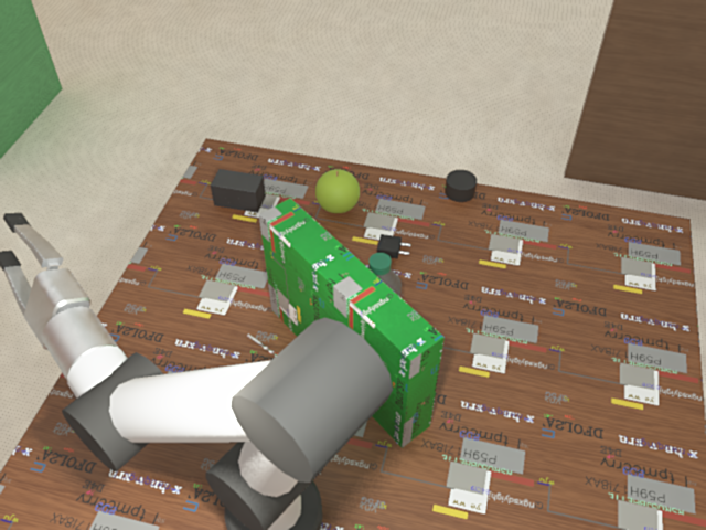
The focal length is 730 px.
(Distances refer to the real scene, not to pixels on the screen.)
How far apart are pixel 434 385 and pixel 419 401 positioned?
2.6 centimetres

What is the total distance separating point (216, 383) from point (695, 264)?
197.5 cm

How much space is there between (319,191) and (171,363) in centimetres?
38.1

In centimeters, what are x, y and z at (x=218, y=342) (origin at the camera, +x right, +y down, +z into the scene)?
(-20.1, 11.6, 108.8)

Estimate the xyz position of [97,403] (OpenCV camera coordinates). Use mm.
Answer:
(-273, 148, 777)

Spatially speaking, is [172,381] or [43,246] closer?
[172,381]

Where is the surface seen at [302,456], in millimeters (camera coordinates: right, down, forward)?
(-37, 143, 541)

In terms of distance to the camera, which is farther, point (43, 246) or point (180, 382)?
point (43, 246)

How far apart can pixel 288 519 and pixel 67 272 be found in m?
0.40

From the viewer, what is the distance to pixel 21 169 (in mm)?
2524

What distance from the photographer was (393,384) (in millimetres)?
891

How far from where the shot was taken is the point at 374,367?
578 millimetres

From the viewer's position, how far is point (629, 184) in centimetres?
244.4

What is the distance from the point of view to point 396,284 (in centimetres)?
100.2

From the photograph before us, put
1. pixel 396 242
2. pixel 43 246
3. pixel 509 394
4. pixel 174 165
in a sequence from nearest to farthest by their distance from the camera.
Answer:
pixel 43 246
pixel 509 394
pixel 396 242
pixel 174 165

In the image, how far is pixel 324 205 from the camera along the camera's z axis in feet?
4.06

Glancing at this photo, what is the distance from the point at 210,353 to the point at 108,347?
0.816 feet

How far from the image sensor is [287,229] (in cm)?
95.4

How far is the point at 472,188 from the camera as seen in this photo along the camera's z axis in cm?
127.2

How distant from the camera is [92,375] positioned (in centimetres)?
80.9

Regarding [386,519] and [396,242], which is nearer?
[386,519]

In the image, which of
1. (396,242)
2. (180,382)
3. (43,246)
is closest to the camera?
(180,382)

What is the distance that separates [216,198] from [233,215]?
4.2 centimetres
